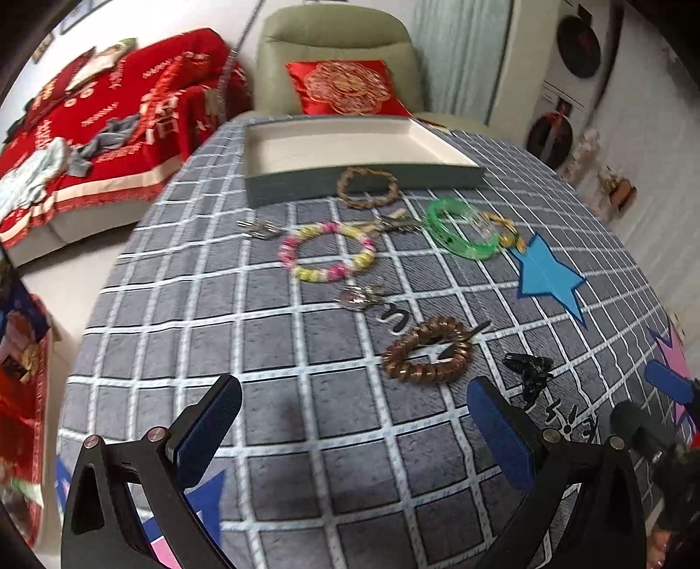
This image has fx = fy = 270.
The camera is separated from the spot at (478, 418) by 94 millimetres.
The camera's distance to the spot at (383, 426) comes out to 131 millimetres.
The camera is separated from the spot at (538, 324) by 181 millimetres.
